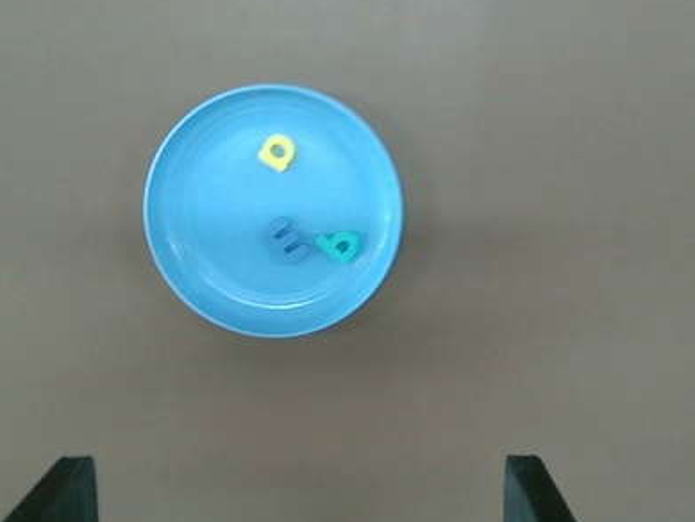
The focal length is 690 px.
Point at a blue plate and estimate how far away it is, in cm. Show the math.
Location: (272, 202)
Opposite edges: (145, 210), (402, 210)
Size in pixels = 402 - 145 = 257 px
Actual size: about 19.7 cm
Depth = focal length * actual size / size in pixels = 690 * 19.7 / 257 = 52.9 cm
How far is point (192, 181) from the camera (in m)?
0.542
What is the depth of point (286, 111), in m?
0.532
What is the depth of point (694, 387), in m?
0.583
